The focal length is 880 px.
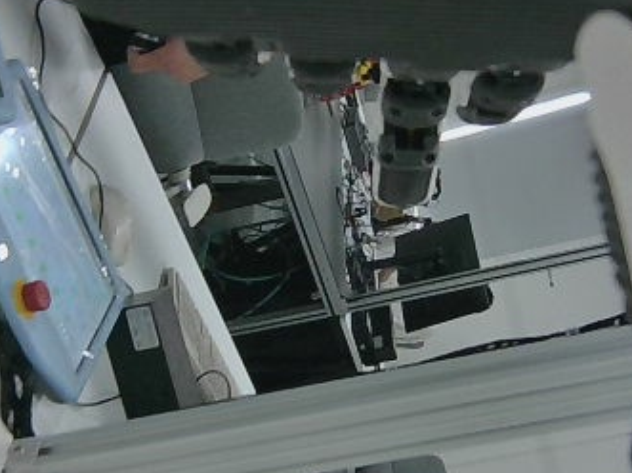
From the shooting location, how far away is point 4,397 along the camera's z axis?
73.4cm

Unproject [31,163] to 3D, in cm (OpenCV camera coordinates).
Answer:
(-26.0, -6.7, 81.3)

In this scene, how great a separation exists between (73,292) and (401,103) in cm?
69.9

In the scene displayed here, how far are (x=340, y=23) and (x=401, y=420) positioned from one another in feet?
1.730

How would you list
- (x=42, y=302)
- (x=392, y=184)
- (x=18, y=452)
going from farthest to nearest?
(x=42, y=302)
(x=18, y=452)
(x=392, y=184)

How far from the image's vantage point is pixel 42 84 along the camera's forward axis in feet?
3.061

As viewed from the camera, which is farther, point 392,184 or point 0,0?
point 0,0

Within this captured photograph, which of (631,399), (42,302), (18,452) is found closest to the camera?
(631,399)

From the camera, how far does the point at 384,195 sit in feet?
0.754

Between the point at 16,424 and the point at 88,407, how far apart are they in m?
0.145

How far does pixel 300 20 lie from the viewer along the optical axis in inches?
3.67

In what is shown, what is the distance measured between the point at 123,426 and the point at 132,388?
309mm

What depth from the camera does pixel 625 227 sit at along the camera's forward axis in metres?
0.097

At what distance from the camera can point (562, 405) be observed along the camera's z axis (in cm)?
56.9

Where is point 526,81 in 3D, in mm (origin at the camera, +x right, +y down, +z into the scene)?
(43, -32, 180)

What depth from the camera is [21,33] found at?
921 millimetres

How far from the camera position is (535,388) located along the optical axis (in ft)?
1.862

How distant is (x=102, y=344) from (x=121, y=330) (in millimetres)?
84

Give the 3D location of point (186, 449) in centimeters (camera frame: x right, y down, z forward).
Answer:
(-9.4, 15.4, 63.2)

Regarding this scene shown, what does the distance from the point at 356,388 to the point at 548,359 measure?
133mm

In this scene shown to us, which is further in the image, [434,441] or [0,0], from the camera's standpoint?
[0,0]

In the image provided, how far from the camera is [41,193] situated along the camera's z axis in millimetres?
816

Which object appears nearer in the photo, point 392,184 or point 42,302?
point 392,184
